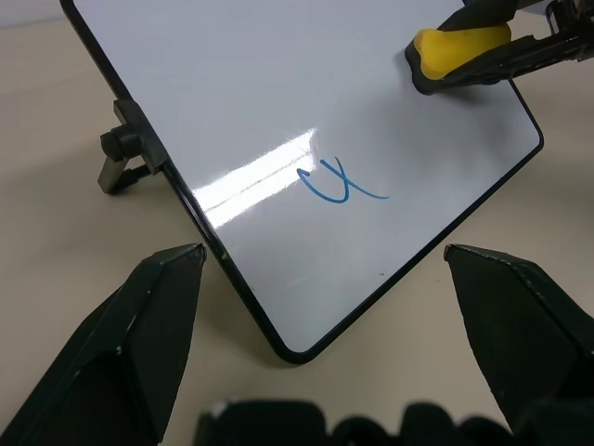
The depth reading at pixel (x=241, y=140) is 177 millimeters.
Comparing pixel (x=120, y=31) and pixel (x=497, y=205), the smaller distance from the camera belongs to pixel (x=120, y=31).
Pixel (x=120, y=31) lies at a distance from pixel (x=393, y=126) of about 155 millimeters.
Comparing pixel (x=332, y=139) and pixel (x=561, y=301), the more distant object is pixel (x=332, y=139).
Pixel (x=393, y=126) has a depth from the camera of 225 millimeters.
